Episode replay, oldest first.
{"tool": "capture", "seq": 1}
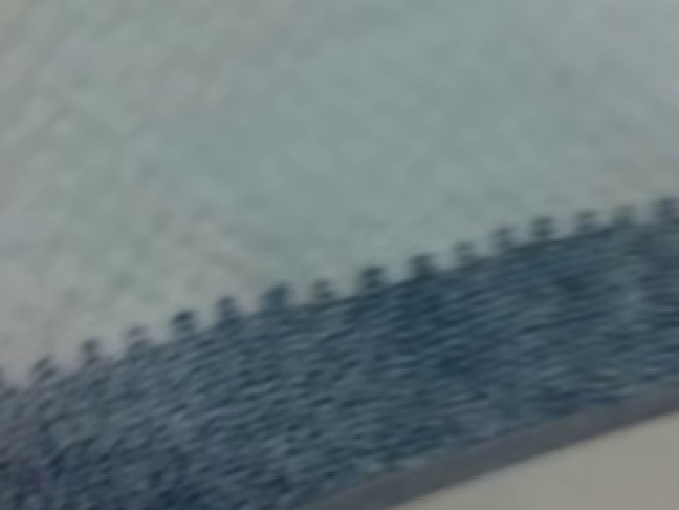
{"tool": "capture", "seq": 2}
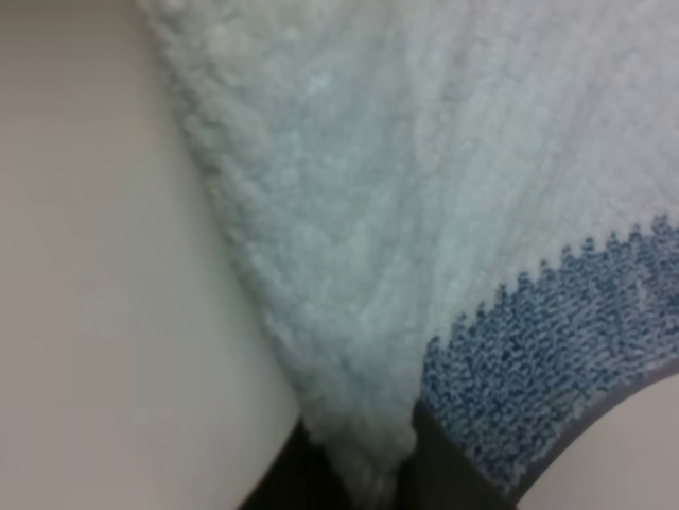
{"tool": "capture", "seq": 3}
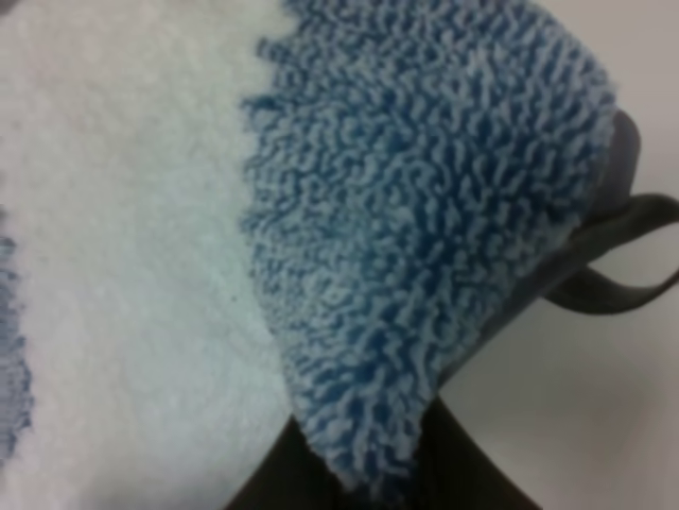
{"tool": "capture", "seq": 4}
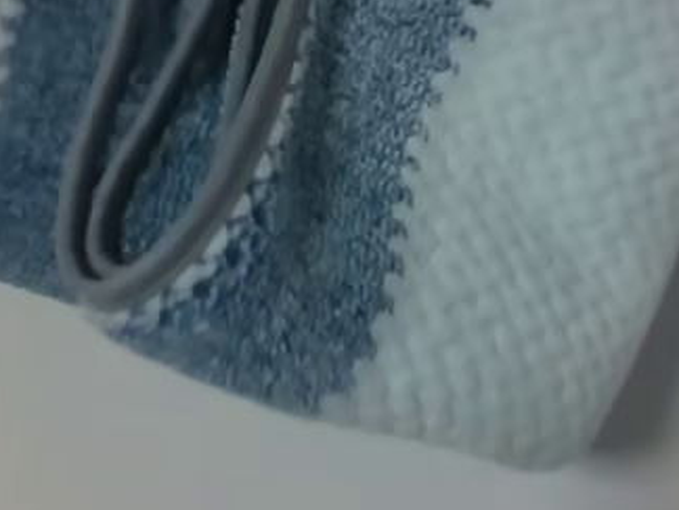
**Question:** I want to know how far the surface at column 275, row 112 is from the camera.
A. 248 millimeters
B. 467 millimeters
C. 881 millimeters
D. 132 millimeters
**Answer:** A

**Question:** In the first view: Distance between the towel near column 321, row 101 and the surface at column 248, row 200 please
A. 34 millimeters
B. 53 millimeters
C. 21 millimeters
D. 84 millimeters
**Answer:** C

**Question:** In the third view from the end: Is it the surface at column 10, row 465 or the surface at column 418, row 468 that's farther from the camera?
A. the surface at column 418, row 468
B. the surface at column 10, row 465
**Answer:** B

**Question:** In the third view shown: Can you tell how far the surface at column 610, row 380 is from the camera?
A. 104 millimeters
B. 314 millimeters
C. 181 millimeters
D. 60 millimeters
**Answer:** B

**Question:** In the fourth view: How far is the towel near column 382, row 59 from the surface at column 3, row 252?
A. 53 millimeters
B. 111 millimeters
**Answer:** B

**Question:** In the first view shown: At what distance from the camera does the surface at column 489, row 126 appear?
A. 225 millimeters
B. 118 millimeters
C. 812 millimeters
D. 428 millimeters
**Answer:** A

